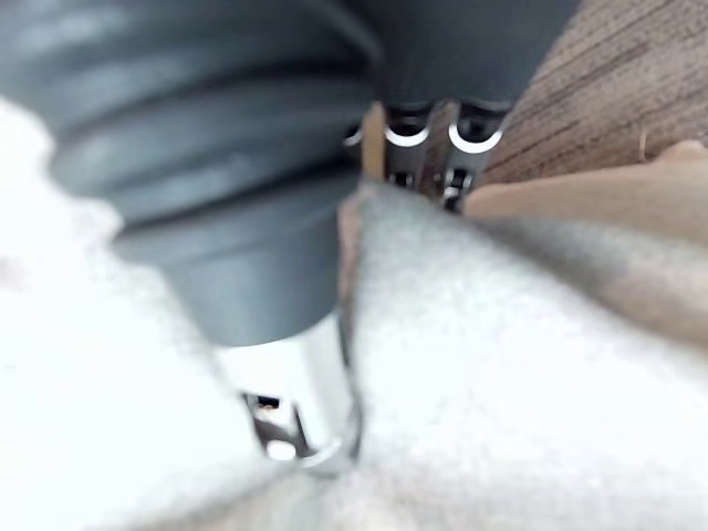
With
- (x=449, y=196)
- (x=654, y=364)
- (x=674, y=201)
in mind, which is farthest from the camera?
(x=674, y=201)

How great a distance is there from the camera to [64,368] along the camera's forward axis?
0.343ft

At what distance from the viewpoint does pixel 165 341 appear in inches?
4.04

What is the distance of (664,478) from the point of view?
85 millimetres

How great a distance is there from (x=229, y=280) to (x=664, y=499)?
0.123 m

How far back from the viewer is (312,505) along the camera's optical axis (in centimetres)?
9.8

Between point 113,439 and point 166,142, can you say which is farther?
point 113,439

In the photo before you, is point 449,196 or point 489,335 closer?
point 489,335

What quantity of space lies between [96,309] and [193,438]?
0.052 metres

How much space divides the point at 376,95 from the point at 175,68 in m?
0.042

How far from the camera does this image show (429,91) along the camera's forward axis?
8.6 cm

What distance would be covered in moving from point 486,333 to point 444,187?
2.68 inches

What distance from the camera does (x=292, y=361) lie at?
79 mm

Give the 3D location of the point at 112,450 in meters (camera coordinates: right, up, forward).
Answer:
(-0.071, -0.053, 0.100)

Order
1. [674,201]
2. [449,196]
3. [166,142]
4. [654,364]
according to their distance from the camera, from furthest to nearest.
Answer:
[674,201], [449,196], [654,364], [166,142]

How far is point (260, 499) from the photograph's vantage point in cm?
10.1

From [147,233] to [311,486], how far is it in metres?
0.086

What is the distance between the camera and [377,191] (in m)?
0.108

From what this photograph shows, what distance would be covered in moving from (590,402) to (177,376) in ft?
0.393

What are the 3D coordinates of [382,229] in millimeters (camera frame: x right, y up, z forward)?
(11, 15, 103)

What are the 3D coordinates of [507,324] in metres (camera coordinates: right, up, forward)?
(0.047, -0.014, 0.097)

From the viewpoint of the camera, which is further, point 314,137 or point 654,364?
point 654,364

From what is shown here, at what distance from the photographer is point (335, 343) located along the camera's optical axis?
0.274ft
